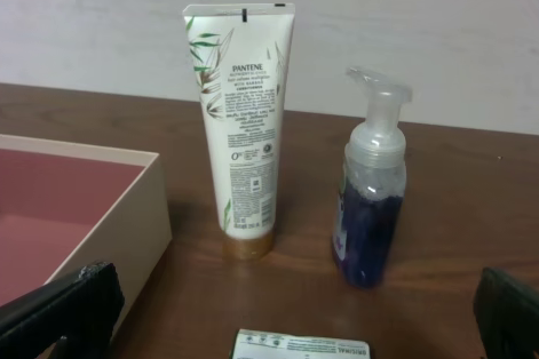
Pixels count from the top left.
Input: How far to the left or right of where the gripper is pointing is the tube at (240, 33)? In mm, please. Answer in JSON. Count left as positive.
Output: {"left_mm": 34}
Input: What's the straight-line gap from fingertip to the box at (47, 206)? In mm, please. Answer in JSON.
Output: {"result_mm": 344}
Input: From the gripper's perspective, how far above or below its aim is the tube at (240, 33)? In mm, please. Answer in JSON. Positive means down.
Output: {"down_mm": -46}
Input: if the hand moves 80 millimeters straight ahead, does it still fall short of the tube at (240, 33)
Answer in JSON.
Output: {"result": true}
